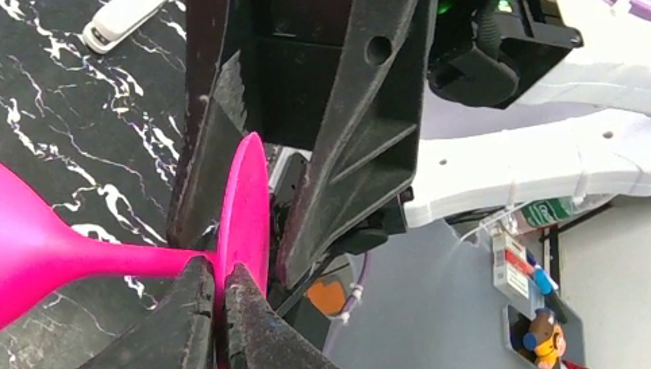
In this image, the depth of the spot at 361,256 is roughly 68.4 centimeters.
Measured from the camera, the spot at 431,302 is 76.2 centimeters away.
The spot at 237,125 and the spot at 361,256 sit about 48.1 centimeters from each other.
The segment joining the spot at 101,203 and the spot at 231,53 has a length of 29.2 centimeters.
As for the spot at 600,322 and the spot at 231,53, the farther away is the spot at 600,322.
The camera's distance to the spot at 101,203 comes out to 45.5 centimeters.
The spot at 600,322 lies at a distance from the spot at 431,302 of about 219.9 centimeters.
